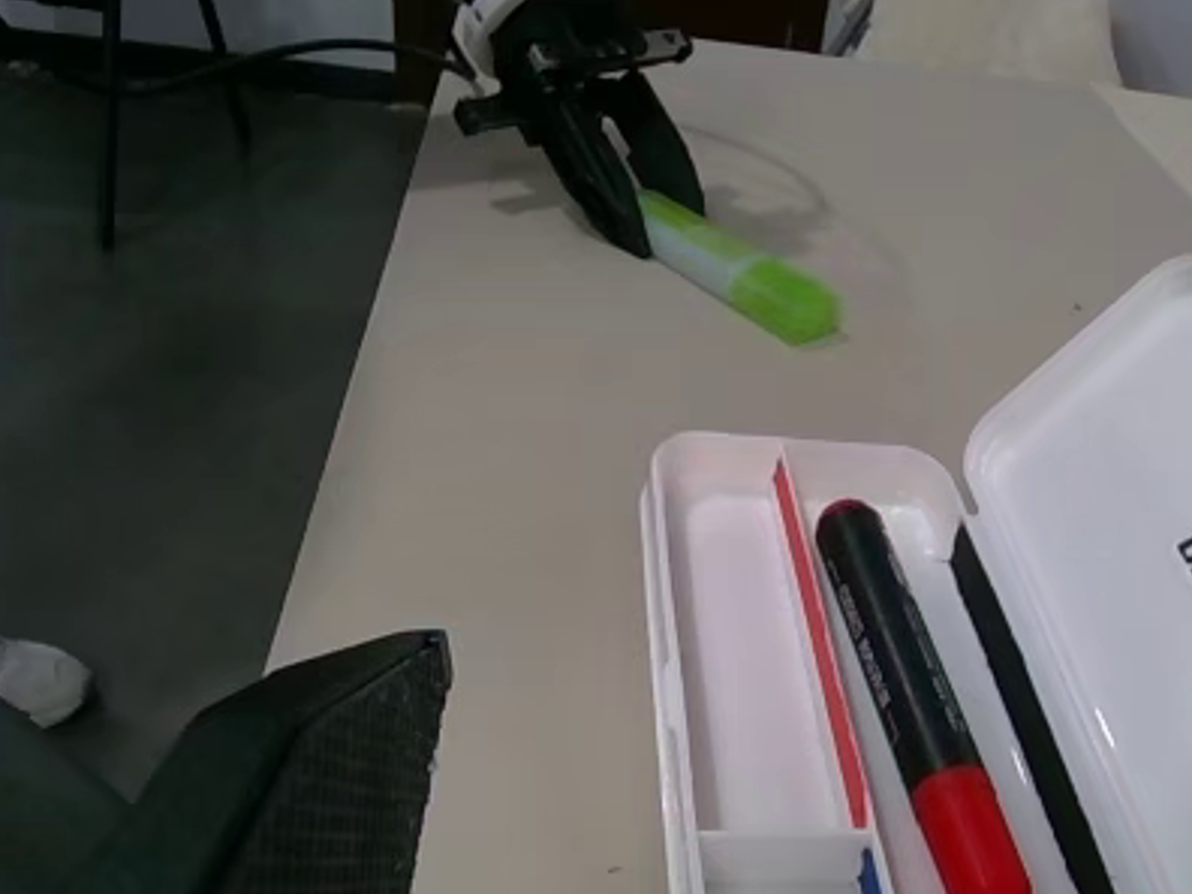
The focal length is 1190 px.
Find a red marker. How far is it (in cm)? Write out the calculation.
Pixel: (952, 802)
Endpoints: (885, 732), (955, 704)
Apparent span = √((955 - 885)² + (732 - 704)²) = 75 px
Real span ≈ 1.6 cm
Depth = focal length × real span / apparent span = 1190 × 1.6 / 75 = 25.4 cm
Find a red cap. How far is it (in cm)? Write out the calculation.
Pixel: (979, 865)
Endpoints: (938, 865), (1011, 836)
Apparent span = √((1011 - 938)² + (865 - 836)²) = 79 px
Real span ≈ 1.6 cm
Depth = focal length × real span / apparent span = 1190 × 1.6 / 79 = 24.1 cm
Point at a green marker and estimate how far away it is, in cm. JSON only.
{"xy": [766, 290], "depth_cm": 42.2}
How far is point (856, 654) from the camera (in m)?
0.292
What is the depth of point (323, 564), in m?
0.294
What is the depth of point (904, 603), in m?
0.284
